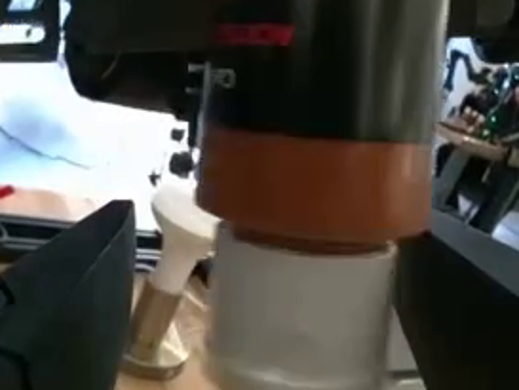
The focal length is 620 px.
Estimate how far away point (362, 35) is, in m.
0.073
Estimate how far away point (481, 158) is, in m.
3.499
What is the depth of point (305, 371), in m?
0.079
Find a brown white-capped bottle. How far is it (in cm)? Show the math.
Location: (324, 75)
Edges: (217, 84), (438, 108)
Apparent span = √((438 - 217)² + (108 - 84)²) = 222 px
Physical span ≈ 2.8 cm
Distance = focal length × physical span / apparent span = 620 × 2.8 / 222 = 7.8 cm
